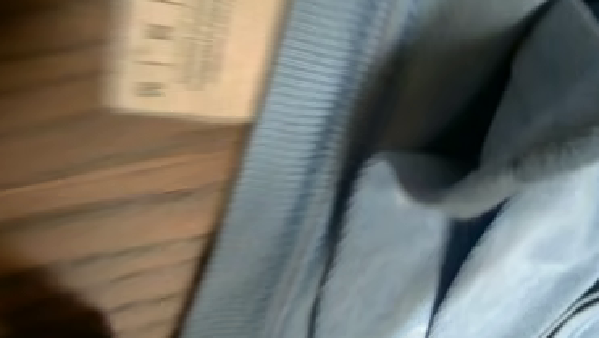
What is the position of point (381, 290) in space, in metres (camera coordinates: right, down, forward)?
(0.020, 0.029, 0.122)

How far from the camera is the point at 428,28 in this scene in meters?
0.10

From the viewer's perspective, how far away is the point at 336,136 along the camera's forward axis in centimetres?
10.2

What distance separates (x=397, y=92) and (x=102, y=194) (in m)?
0.06

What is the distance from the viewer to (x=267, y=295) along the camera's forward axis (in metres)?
0.11

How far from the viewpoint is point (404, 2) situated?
0.09 metres

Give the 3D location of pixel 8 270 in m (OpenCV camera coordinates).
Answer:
(-0.046, 0.016, 0.090)

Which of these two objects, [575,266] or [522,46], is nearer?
[522,46]

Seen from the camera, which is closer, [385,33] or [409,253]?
[385,33]

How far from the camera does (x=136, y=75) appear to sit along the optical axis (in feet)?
0.27

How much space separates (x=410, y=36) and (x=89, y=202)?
6.3cm

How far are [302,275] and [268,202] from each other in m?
0.02

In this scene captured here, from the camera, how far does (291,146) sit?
9.9 centimetres

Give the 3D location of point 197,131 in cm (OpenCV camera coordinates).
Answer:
(-1.7, -0.6, 9.1)

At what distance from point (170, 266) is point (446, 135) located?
0.203 ft

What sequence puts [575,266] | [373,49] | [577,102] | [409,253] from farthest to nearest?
[575,266] → [409,253] → [373,49] → [577,102]

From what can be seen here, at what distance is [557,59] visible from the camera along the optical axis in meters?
0.09

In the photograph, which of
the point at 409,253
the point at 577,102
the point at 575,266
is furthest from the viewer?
the point at 575,266

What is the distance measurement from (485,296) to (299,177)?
6.5 centimetres

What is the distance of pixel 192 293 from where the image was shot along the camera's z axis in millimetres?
106

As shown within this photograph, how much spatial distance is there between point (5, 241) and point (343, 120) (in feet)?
0.19

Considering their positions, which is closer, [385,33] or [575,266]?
[385,33]

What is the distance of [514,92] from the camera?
96mm
